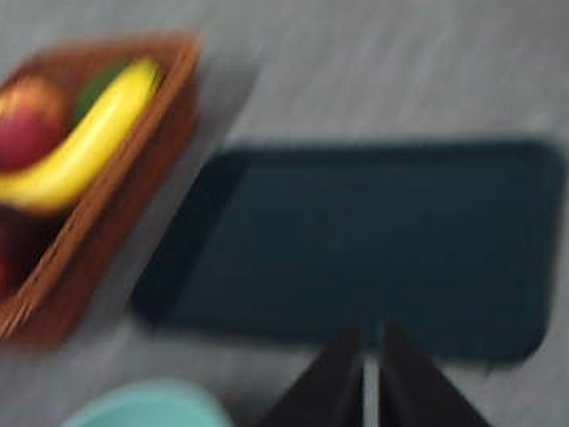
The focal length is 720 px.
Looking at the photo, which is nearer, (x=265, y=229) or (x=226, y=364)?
(x=226, y=364)

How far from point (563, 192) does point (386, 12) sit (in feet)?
0.882

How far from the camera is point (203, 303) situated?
18.53 inches

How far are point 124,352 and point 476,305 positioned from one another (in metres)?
0.223

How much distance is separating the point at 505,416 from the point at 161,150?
12.96 inches

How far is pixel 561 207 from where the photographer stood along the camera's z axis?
16.14 inches

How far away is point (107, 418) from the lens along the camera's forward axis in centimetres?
38.1

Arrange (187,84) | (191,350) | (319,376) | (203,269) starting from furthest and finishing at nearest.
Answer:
(187,84) > (203,269) > (191,350) > (319,376)

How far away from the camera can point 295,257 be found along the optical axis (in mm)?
466

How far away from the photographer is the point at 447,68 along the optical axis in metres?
0.533

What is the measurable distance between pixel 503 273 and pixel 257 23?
0.392m

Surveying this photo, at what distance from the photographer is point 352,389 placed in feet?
0.326

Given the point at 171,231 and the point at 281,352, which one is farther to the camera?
the point at 171,231

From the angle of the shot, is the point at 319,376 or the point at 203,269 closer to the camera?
the point at 319,376

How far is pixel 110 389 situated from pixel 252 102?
256 millimetres

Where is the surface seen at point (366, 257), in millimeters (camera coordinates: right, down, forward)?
(50, 27, 442)

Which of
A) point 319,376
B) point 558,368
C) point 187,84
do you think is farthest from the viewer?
point 187,84

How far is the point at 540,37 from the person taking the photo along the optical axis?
51.3cm

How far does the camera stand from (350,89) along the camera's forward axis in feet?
1.848

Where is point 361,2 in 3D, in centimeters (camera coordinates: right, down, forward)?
(6.9, -19.0, 64.2)

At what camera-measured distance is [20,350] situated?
0.514 m

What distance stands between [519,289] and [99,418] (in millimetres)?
225

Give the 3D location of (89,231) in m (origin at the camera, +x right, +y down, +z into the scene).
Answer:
(-0.126, 0.011, 0.493)
